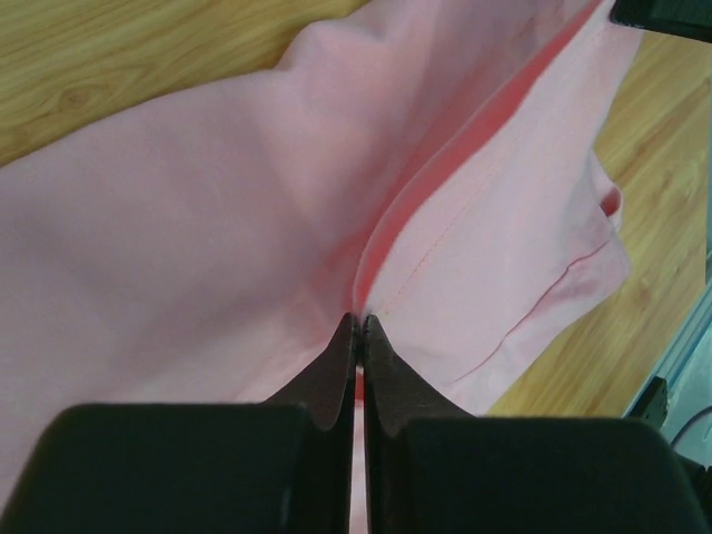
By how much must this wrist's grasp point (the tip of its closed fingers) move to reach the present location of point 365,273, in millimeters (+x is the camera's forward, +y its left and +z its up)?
(10, -2, 19)

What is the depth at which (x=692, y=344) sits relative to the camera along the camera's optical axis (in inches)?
20.99

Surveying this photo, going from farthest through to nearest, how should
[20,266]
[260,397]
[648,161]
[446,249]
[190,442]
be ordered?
1. [648,161]
2. [446,249]
3. [260,397]
4. [20,266]
5. [190,442]

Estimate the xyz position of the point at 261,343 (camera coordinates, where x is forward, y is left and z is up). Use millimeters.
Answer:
(168, 39, -28)

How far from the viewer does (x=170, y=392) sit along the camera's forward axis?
0.149 meters

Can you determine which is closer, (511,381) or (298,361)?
(298,361)

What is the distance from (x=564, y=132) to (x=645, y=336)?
1.017 feet

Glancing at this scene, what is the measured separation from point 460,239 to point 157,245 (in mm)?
132

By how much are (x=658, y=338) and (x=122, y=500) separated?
54.5 centimetres

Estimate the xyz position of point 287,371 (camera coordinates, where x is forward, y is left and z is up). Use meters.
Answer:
(0.179, 0.031, -0.042)

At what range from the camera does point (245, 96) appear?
14.3 cm

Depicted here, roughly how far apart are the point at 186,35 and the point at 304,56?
0.038 meters

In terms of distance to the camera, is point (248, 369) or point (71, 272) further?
point (248, 369)

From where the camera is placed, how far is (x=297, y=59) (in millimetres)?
148

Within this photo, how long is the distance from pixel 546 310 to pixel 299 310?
0.609 feet

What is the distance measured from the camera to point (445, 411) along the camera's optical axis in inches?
3.13

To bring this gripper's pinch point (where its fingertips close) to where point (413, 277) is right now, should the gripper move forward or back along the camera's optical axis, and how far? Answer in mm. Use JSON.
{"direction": "forward", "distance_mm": 42}

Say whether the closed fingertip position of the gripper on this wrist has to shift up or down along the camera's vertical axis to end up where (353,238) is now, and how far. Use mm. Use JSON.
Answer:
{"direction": "up", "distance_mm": 34}

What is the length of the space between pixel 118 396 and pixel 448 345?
15.2cm

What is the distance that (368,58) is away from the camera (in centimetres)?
16.3

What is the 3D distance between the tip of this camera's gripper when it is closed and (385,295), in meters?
0.028

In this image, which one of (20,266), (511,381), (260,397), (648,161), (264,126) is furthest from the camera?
(648,161)

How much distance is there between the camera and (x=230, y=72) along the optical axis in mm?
144

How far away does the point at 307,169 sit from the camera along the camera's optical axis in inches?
6.43

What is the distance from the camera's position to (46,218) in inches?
4.66

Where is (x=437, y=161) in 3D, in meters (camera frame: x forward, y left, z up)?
(0.169, -0.029, 0.042)

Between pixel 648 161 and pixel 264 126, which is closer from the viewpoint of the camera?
pixel 264 126
